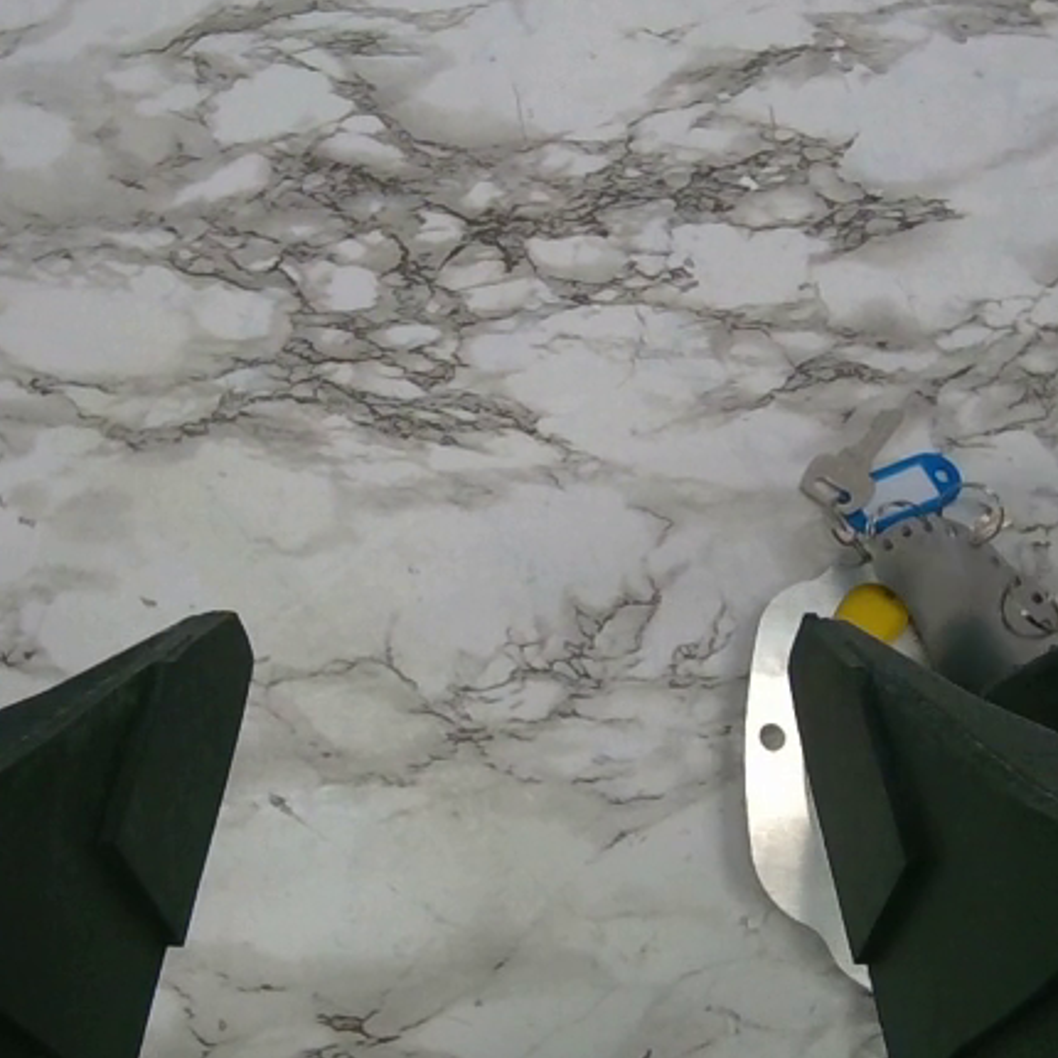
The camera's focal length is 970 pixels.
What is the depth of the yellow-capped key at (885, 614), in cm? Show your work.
Actual size ≈ 2.3 cm
Opposite edges: (847, 595), (906, 625)
Size in pixels = √((906 − 847)² + (625 − 595)²) = 66 px
Depth = focal length × actual size ÷ size in pixels = 970 × 2.3 ÷ 66 = 33.8 cm
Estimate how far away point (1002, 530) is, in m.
0.356
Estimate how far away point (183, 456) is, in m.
0.347
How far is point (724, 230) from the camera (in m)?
0.396
